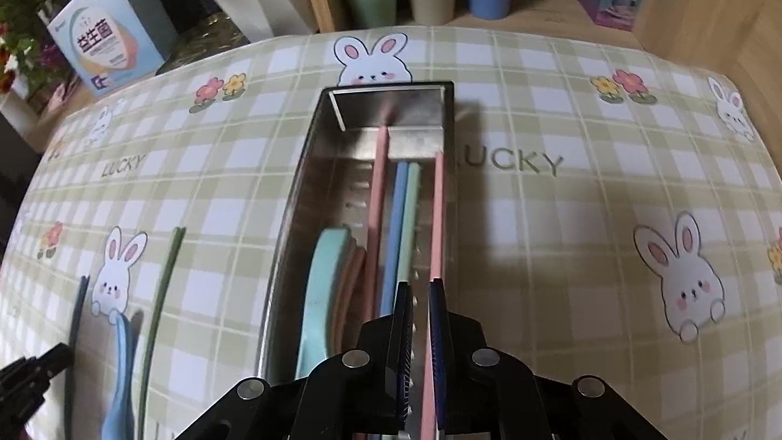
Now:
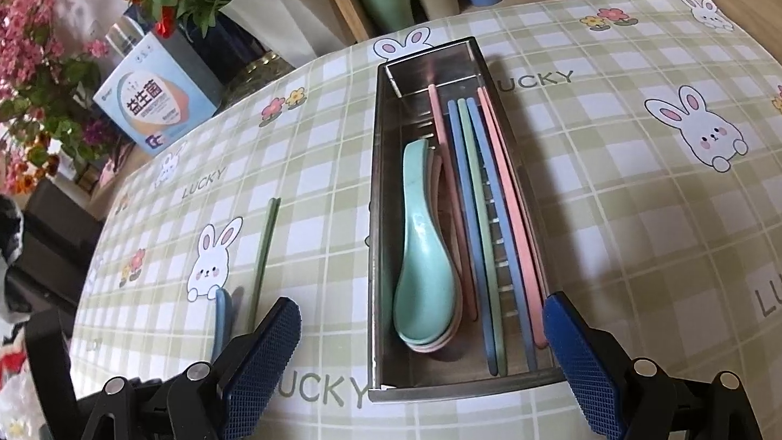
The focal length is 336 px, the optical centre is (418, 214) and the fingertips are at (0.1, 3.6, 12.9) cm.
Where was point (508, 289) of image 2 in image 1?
[404, 438]
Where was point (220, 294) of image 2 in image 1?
[121, 322]
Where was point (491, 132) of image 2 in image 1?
[435, 235]
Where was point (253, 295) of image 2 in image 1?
[148, 342]
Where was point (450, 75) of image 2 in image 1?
[411, 116]
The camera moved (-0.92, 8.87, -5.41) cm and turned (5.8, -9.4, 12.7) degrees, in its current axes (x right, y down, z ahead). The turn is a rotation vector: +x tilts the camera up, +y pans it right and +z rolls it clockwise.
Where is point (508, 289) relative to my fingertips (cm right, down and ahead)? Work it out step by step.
In image 1: (404, 438)
Lens distortion: too large to triangulate
Estimated depth ≈ 19.2 cm
Right of the camera ≈ 5.4 cm
Down from the camera ≈ 4.5 cm
Offset = (right, down, depth) - fingertips = (5.4, 4.5, 19.2) - (0.1, 3.6, 12.9) = (5.3, 0.9, 6.3) cm
Would the fingertips close on that exact spot? no
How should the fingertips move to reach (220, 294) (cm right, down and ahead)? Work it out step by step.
In image 1: (121, 322)
Lens distortion: too large to triangulate
Estimated depth ≈ 25.7 cm
Right of the camera ≈ -17.7 cm
Down from the camera ≈ 7.2 cm
Offset = (right, down, depth) - fingertips = (-17.7, 7.2, 25.7) - (0.1, 3.6, 12.9) = (-17.8, 3.6, 12.8) cm
Would the fingertips close on that exact spot? no
